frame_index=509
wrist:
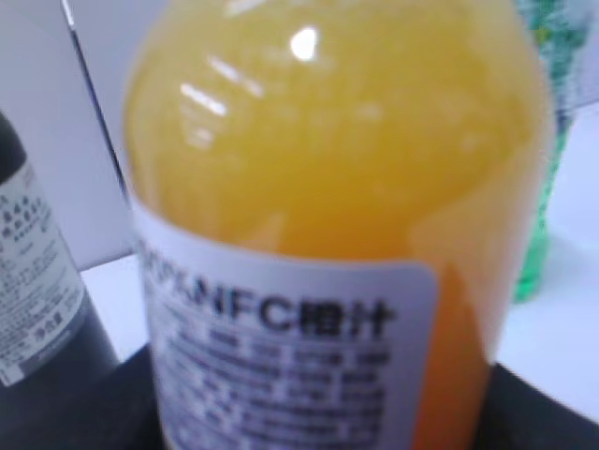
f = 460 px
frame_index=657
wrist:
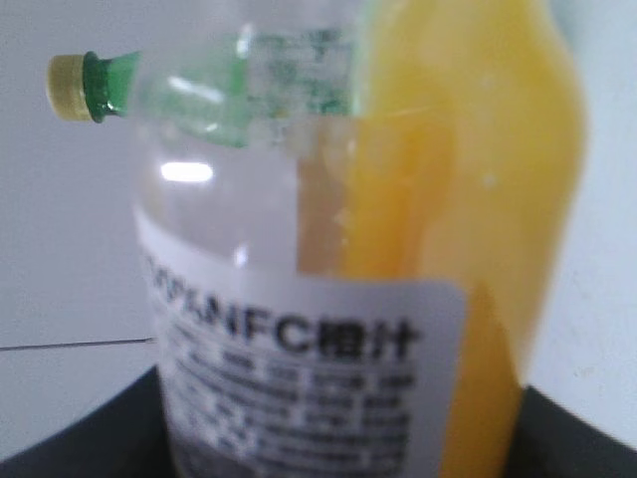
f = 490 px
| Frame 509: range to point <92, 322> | 17.6 centimetres. |
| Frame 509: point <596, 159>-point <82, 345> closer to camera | Point <82, 345>. |
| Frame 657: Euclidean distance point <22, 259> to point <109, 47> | 16.8 centimetres. |
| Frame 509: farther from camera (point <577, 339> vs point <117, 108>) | Point <117, 108>. |
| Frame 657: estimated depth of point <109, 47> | 35.5 centimetres. |
